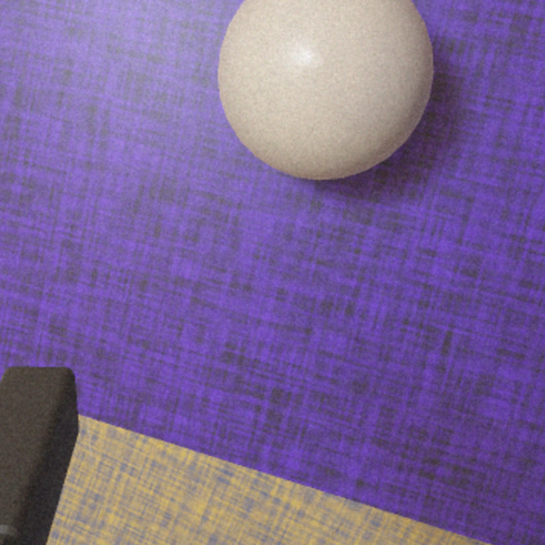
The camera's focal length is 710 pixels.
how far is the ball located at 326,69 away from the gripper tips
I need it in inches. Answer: 3.7
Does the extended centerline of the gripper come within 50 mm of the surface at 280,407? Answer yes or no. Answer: No
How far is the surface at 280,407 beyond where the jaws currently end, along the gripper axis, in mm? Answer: 116
